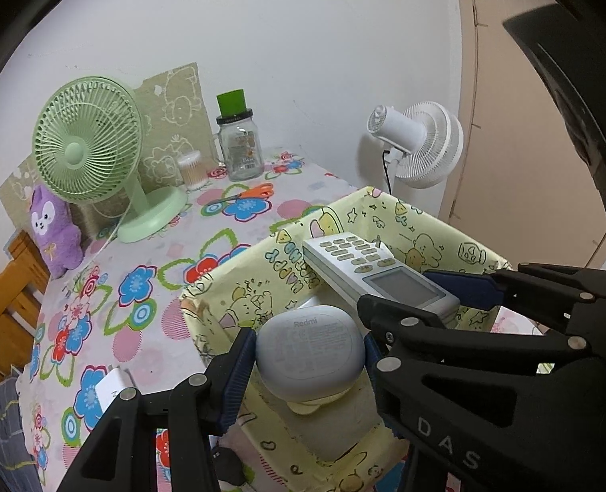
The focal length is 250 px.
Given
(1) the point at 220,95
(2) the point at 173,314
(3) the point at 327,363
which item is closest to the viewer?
(3) the point at 327,363

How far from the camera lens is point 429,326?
78 mm

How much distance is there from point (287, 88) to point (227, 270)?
1.861ft

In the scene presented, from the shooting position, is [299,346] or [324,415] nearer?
[299,346]

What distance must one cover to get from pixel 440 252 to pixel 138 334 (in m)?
0.34

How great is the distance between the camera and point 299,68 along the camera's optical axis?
51.8cm

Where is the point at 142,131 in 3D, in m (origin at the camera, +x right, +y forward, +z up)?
(-0.235, 0.277, 0.174)

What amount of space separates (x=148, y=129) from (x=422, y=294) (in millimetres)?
588

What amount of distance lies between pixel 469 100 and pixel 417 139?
555 millimetres

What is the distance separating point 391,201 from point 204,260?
0.25m

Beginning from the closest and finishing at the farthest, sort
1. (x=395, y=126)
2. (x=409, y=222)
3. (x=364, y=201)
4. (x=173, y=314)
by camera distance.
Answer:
(x=409, y=222), (x=364, y=201), (x=173, y=314), (x=395, y=126)

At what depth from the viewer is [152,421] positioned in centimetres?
5.6

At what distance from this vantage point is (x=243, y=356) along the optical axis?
8.9cm

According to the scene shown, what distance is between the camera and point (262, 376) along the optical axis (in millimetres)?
96

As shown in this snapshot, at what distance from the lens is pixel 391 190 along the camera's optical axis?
0.71 meters

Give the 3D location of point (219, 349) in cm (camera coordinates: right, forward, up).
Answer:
(-5.2, 13.5, -6.2)

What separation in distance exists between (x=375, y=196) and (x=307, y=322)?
0.15 metres

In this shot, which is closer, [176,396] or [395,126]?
[176,396]

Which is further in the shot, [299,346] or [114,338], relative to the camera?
[114,338]

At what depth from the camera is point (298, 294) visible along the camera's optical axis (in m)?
0.22

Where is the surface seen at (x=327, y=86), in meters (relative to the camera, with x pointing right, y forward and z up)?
(0.065, 0.583, 0.453)

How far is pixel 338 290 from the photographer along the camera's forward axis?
15.6cm

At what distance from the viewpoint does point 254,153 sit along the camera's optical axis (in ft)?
1.50
